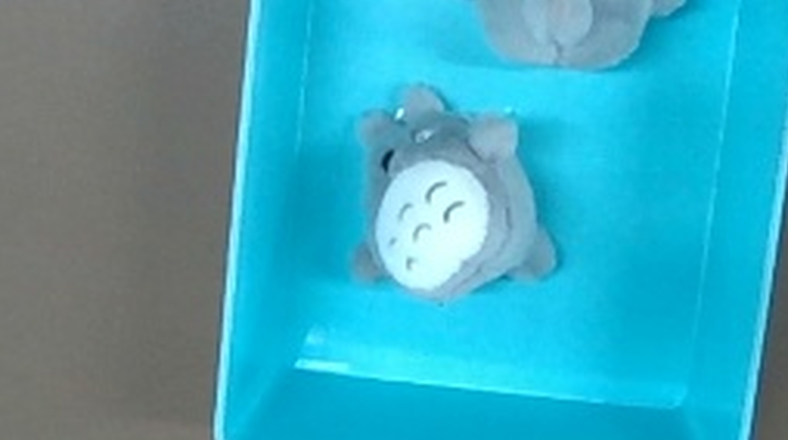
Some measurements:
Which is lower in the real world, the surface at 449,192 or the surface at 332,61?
the surface at 332,61
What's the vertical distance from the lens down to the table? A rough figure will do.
62 centimetres
